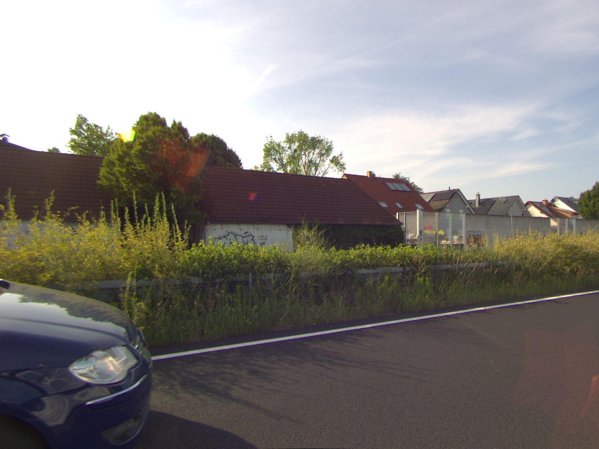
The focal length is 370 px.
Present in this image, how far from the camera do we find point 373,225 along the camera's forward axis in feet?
101

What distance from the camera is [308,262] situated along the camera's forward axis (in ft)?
22.5

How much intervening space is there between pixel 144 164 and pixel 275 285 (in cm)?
1600

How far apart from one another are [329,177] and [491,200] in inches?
1646

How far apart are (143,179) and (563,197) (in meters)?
80.1

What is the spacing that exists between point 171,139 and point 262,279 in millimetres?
18101

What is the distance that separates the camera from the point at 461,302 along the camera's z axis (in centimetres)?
737

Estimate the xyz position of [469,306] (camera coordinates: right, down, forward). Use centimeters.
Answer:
(327, 151, 697)

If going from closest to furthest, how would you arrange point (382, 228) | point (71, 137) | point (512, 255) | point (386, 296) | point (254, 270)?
point (254, 270), point (386, 296), point (512, 255), point (382, 228), point (71, 137)

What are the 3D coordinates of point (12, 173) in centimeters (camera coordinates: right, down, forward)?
(-1584, -270, 2094)

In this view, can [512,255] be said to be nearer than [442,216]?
Yes

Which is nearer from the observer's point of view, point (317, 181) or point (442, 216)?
point (317, 181)

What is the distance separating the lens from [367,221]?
101ft

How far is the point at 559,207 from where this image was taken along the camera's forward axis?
6567 centimetres

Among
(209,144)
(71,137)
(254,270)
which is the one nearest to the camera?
(254,270)

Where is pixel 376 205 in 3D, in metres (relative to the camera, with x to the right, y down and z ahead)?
(6.76, -1.55, 32.18)

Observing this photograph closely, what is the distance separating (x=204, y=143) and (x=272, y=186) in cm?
3053

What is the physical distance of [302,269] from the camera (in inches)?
269

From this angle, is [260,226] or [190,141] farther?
[260,226]

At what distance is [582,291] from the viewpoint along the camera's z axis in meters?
8.70

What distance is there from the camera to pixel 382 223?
1235 inches

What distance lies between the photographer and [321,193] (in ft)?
99.9

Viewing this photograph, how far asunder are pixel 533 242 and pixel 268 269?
8.00m
